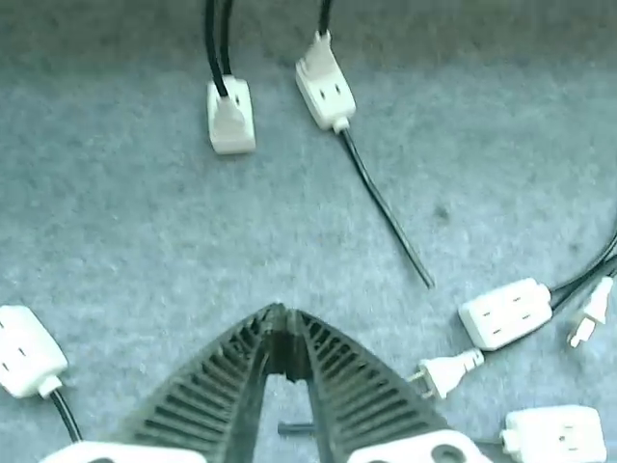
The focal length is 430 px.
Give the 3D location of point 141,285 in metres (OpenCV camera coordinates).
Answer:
(-0.113, 0.034, 0.275)

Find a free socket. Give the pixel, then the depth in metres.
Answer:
[501, 313], 0.264 metres

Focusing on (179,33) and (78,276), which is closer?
(78,276)

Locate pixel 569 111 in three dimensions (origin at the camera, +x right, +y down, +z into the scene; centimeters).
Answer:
(19.0, -9.2, 33.3)

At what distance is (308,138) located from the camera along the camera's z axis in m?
0.312

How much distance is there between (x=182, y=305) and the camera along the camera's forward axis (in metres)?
0.273

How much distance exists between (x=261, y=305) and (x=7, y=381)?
0.145 meters

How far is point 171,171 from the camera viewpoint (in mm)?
299

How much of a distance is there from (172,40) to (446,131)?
21.8 cm

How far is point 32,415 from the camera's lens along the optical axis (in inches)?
9.85

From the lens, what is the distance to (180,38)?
0.332 metres

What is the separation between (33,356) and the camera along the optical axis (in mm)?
246

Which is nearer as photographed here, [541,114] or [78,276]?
[78,276]

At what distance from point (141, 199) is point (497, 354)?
253mm

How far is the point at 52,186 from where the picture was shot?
29.0cm

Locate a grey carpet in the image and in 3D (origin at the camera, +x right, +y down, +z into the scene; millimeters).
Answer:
(145, 251), at (-113, 12, 281)

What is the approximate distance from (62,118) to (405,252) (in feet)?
0.840

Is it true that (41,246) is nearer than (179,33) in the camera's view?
Yes

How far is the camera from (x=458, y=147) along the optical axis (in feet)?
1.042
